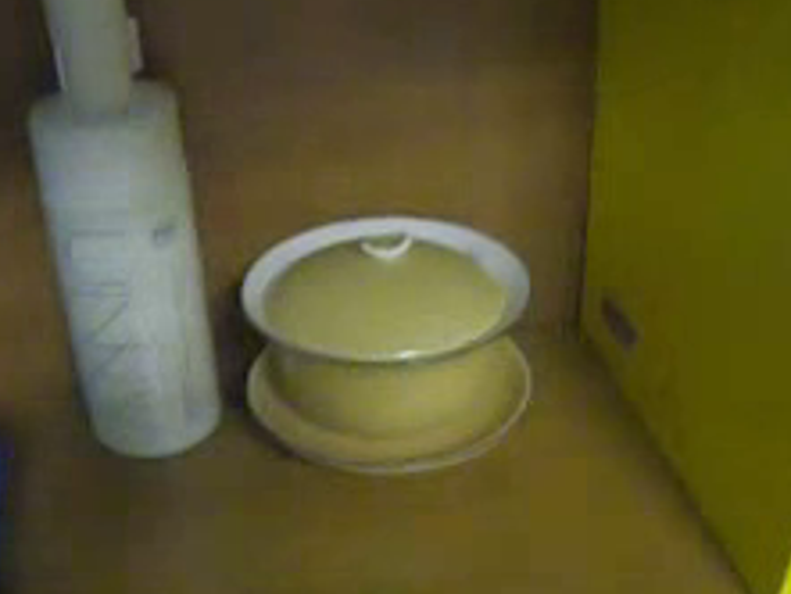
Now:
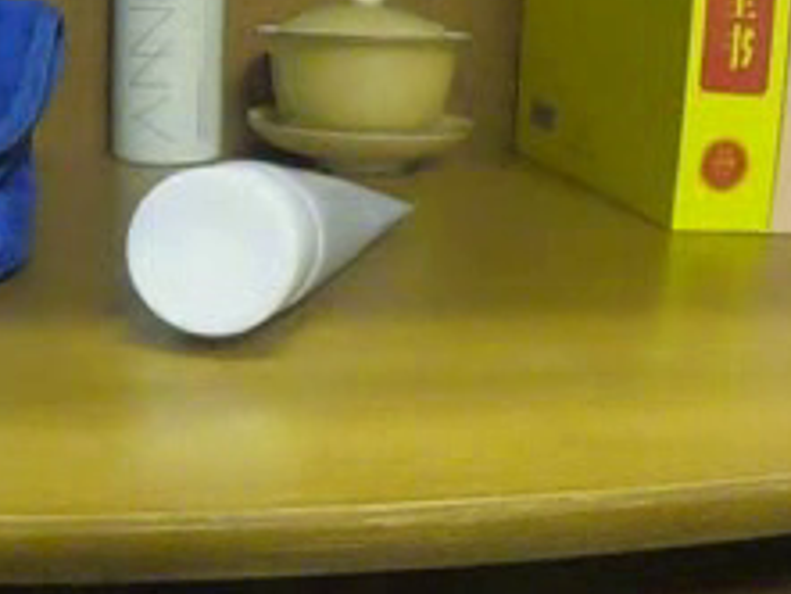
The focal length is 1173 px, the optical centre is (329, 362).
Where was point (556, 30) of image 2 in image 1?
[643, 244]
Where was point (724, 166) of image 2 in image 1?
out of view
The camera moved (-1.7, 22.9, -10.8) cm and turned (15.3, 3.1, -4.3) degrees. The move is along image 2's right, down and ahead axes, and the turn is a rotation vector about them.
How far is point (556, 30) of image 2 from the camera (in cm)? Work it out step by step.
Same point in image 1: (643, 244)
Lens distortion: too large to triangulate
Estimated depth ≈ 48.5 cm
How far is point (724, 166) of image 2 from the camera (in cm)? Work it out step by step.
Same point in image 1: out of view, so can't triangulate
Estimated depth ≈ 38.9 cm
